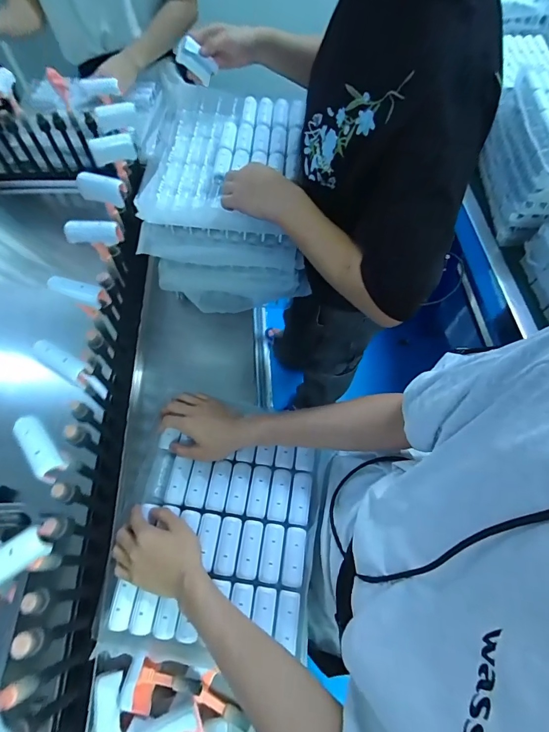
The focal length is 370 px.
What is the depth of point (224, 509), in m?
0.536
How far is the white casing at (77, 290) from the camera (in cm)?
51.7
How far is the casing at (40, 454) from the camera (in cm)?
41.4
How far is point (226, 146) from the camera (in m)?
0.667
